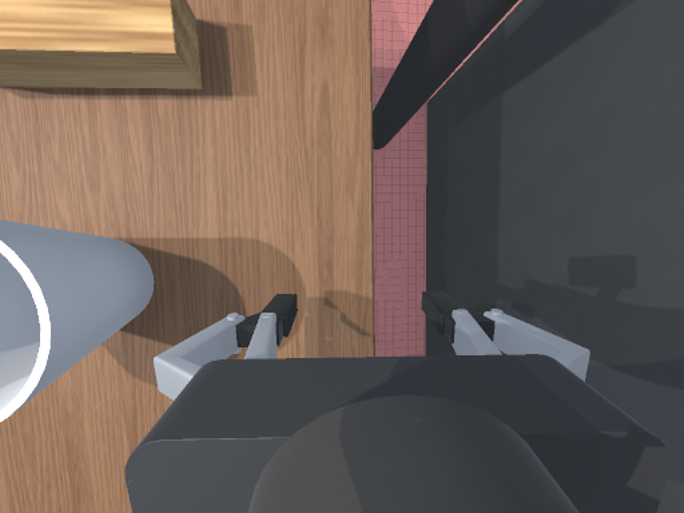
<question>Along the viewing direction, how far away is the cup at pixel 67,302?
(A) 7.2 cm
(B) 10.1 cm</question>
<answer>B</answer>
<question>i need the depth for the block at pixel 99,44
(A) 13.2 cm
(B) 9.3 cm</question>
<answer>A</answer>
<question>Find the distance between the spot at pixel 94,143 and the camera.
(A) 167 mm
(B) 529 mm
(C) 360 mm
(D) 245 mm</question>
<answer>A</answer>
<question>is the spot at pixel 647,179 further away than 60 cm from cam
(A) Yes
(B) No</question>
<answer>B</answer>
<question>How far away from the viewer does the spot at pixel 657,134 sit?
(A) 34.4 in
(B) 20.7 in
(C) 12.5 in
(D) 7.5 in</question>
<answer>C</answer>
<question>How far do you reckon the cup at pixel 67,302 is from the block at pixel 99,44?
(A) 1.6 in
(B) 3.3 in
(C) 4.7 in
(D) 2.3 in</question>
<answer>C</answer>
